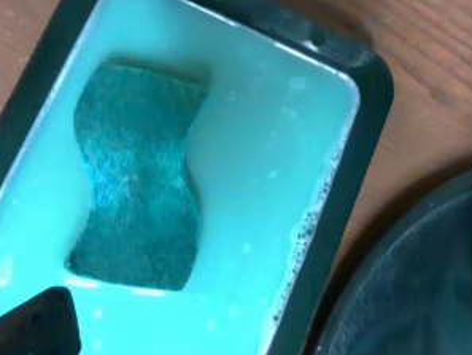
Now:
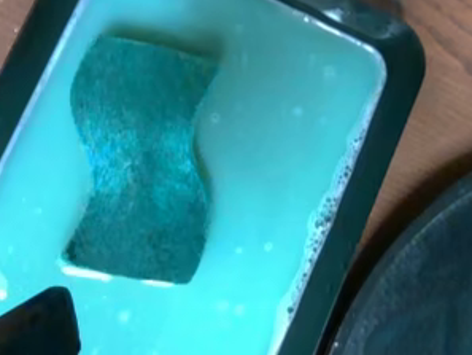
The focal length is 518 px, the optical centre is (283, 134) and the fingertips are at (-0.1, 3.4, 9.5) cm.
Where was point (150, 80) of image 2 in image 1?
[146, 103]
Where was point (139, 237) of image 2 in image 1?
[135, 248]
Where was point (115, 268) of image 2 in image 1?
[113, 276]
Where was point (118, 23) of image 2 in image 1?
[117, 52]
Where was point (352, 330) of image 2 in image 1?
[333, 336]
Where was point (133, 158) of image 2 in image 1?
[131, 174]
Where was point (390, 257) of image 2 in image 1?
[367, 267]
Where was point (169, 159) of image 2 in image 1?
[163, 176]
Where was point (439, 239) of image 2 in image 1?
[412, 250]
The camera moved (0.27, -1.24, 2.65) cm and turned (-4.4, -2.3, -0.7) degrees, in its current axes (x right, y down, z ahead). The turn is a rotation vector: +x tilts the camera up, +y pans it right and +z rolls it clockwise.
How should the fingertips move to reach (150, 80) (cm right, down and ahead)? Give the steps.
Match in image 1: (146, 103)
Lens distortion: small
With the camera's turn undone = (146, 103) rotated by (4.4, 2.3, 0.7) degrees = (168, 62)
Parallax in x = 168 − 150 = 18 px
Pixels from centre = 168 − 283 = -115 px
Depth = (focal length × move right − pixels from centre × move ahead) / parallax = (518 × 0.27 − (-115) × 2.65) / 18 = (139.86 − (-304.75)) / 18 = 444.61 / 18 = 24.7 cm
Right of the camera = (x − centre x) × depth / focal length = (150 − 283) × 24.7 / 518 = -6.3 cm
Down from the camera = (y − centre y) × depth / focal length = (80 − 134) × 24.7 / 518 = -2.6 cm
From the fingertips = (right, down, depth) − fingertips = (-6.3, -2.6, 24.7) − (-0.1, 3.4, 9.5) = (-6.2, -6.0, 15.2) cm
Would closing now pinch that exact spot? no
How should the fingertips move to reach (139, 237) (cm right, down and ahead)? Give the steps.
Match in image 1: (135, 248)
Lens distortion: small
With the camera's turn undone = (135, 248) rotated by (4.4, 2.3, 0.7) degrees = (158, 204)
Parallax in y = 204 − 237 = -33 px
Pixels from centre = 204 − 134 = 70 px
Depth = (focal length × move down − pixels from centre × move ahead) / parallax = (518 × (-1.24) − 70 × 2.65) / (-33) = (-642.32 − 185.5) / (-33) = -827.82 / (-33) = 25.1 cm
Right of the camera = (x − centre x) × depth / focal length = (139 − 283) × 25.1 / 518 = -7.0 cm
Down from the camera = (y − centre y) × depth / focal length = (237 − 134) × 25.1 / 518 = 5.0 cm
From the fingertips = (right, down, depth) − fingertips = (-7.0, 5.0, 25.1) − (-0.1, 3.4, 9.5) = (-6.9, 1.6, 15.6) cm
Would closing now pinch that exact spot? no
